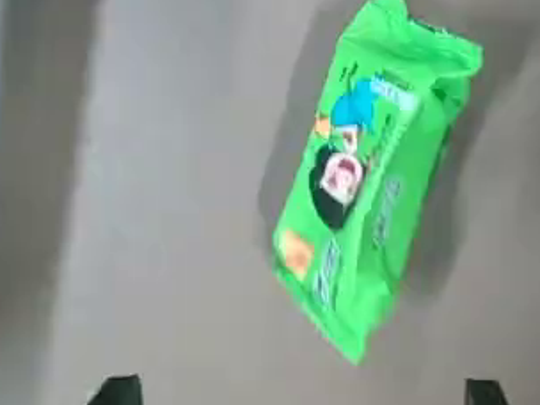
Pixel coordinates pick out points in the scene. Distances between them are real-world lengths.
Question: I'd like to know the distance between the point at 132,295 and the point at 537,183. A rough figure will do.
Answer: 18cm

Question: Could you check which is nearer to the camera, the point at 134,189 or the point at 402,137?
Answer: the point at 402,137

Question: From where this photo was taken, how far away is the point at 222,144? A rough figure will do.
Answer: 29cm

Question: Camera-to-green snack near 372,171 range? A rough figure will do.
Answer: 23cm

Question: the depth at the point at 265,155? A rough figure will do.
Answer: 29cm

Question: What is the Euclidean distance between the point at 402,137 and the point at 265,155? A rough figure will do.
Answer: 8cm

Question: Please compare the point at 537,183 and the point at 132,295 and say which is nearer to the camera.
Answer: the point at 537,183

